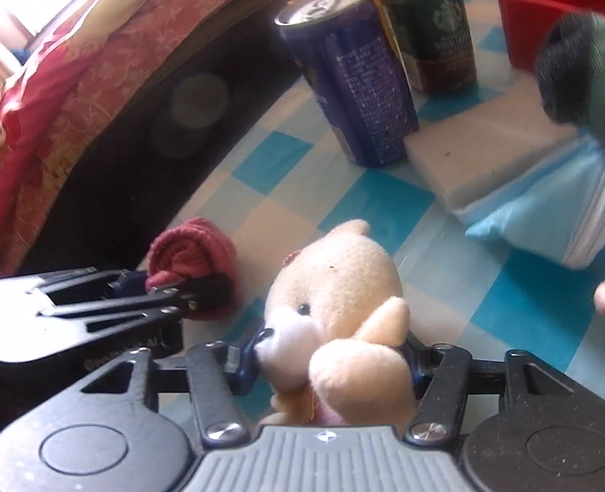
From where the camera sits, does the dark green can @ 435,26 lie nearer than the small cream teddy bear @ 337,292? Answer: No
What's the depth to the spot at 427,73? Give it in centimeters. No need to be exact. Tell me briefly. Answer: Roughly 21 centimeters.
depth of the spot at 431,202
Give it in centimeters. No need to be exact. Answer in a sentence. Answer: The camera is 19 centimeters from the spot at 431,202.
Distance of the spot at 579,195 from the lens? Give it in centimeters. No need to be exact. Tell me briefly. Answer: Depth: 10 centimeters.
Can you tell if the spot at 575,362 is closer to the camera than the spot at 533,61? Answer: Yes
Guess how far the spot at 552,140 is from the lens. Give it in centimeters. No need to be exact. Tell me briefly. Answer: About 15 centimeters from the camera.
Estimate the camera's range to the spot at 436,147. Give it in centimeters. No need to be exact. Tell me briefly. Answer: Around 18 centimeters.
